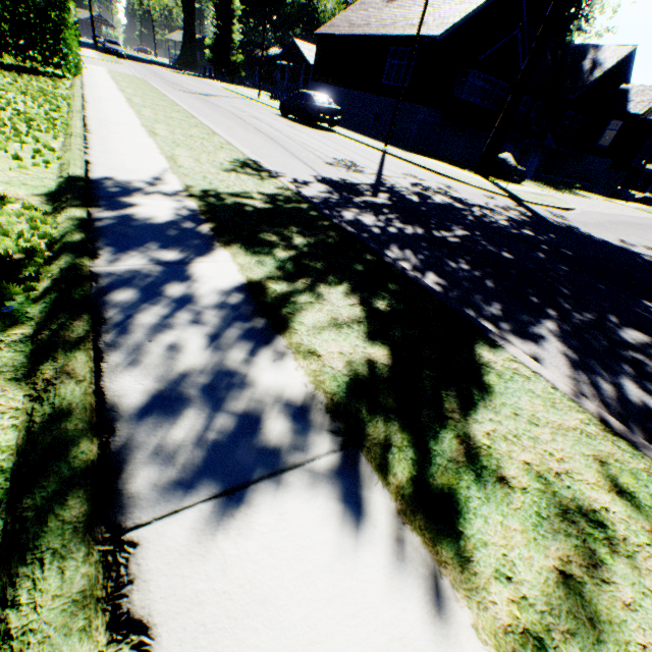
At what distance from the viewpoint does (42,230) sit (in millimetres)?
3162

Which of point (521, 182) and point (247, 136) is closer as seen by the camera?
point (247, 136)

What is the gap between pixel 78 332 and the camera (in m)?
2.05

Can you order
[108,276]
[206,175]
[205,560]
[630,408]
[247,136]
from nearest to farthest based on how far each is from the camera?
1. [205,560]
2. [108,276]
3. [630,408]
4. [206,175]
5. [247,136]

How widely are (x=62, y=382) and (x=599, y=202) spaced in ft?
85.0

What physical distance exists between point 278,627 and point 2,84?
531 inches

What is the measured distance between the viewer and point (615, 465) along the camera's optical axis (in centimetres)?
213

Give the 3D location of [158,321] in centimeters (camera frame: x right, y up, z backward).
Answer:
(-119, 3, -231)

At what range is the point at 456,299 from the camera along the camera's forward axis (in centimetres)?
399

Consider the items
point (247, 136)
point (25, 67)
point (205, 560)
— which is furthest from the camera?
point (25, 67)

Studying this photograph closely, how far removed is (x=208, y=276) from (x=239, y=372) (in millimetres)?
1250

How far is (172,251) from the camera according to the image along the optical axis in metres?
3.19

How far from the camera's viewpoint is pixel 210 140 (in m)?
8.34

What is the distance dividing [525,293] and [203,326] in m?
4.34

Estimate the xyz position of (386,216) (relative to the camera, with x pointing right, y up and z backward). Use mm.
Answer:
(1190, 2151, -6402)

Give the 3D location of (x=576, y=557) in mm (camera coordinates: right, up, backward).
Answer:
(1206, -1118, -1572)

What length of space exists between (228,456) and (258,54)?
7268 cm

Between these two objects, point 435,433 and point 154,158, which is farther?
point 154,158

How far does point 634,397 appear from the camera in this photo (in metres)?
3.04

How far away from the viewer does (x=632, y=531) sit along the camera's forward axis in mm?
1757

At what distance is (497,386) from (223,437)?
205 cm

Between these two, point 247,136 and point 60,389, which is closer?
point 60,389

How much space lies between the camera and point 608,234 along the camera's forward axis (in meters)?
10.3
